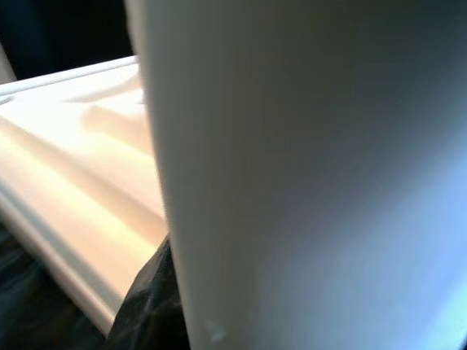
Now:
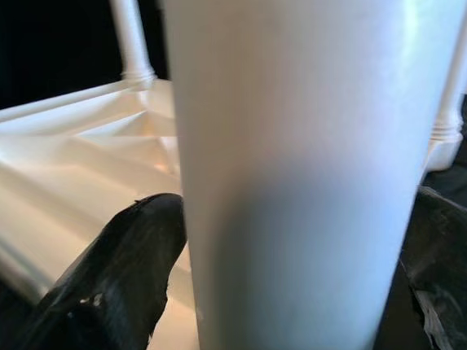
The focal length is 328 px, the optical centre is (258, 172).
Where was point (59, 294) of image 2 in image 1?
on the gripper
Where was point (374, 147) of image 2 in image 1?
out of view
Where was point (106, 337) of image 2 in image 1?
on the gripper
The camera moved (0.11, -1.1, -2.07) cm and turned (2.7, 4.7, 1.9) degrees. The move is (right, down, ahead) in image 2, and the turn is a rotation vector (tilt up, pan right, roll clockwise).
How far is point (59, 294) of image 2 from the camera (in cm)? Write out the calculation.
In image 1: it moves with the camera, so can't triangulate
Depth by eye ≈ 5.6 cm
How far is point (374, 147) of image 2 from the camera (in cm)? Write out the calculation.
In image 1: out of view, so can't triangulate
Depth by eye ≈ 4.9 cm
